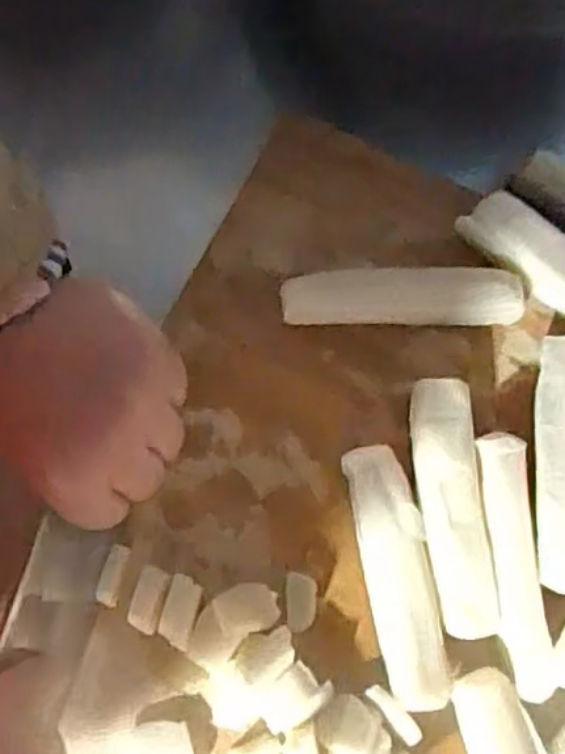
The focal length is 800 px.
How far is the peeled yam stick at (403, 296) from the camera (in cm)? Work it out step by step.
Endpoints: (280, 296), (524, 296)
Actual size: about 13.6 cm
Apparent size = 524 - 280 = 244 px
Depth = focal length * actual size / apparent size = 800 * 13.6 / 244 = 44.6 cm
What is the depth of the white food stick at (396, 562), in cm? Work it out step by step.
Endpoints: (369, 446), (427, 713)
Actual size: about 14.1 cm
Apparent size = sqrt((427 - 369)^2 + (713 - 446)^2) = 273 px
Depth = focal length * actual size / apparent size = 800 * 14.1 / 273 = 41.3 cm
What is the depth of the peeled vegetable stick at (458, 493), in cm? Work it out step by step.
Endpoints: (434, 378), (470, 641)
Actual size: about 13.9 cm
Apparent size = sqrt((470 - 434)^2 + (641 - 378)^2) = 265 px
Depth = focal length * actual size / apparent size = 800 * 13.9 / 265 = 42.0 cm
